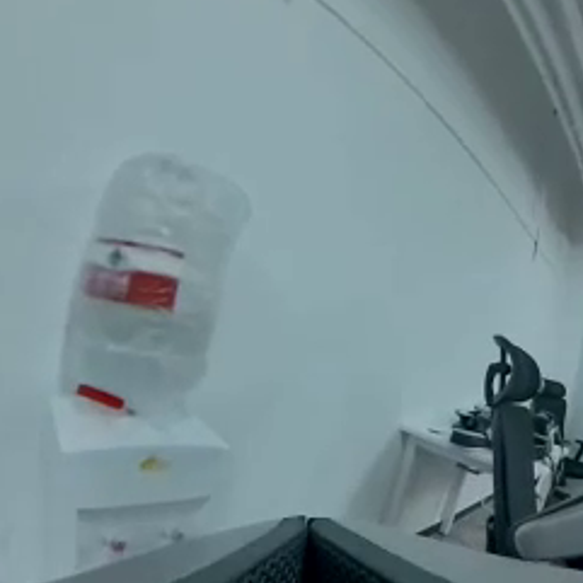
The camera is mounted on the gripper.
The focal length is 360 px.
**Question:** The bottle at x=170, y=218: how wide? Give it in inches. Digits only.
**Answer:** 9.5

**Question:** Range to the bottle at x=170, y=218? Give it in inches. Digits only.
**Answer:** 22.0

